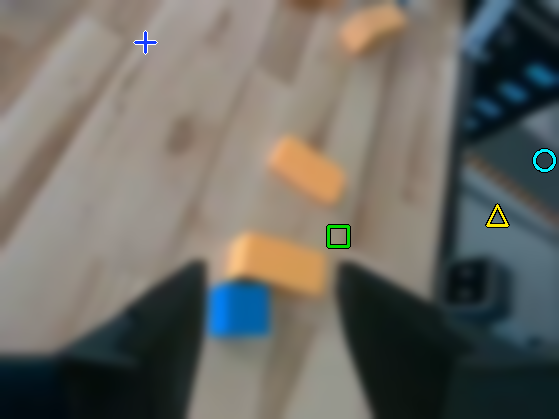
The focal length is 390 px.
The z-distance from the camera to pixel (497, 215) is 179.8 cm.
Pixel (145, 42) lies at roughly 29.9 cm from the camera.
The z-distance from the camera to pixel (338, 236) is 32.2 cm.
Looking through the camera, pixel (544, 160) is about 208.4 cm away.
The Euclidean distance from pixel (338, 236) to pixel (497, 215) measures 173.3 cm.
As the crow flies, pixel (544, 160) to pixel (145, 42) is 229.6 cm.
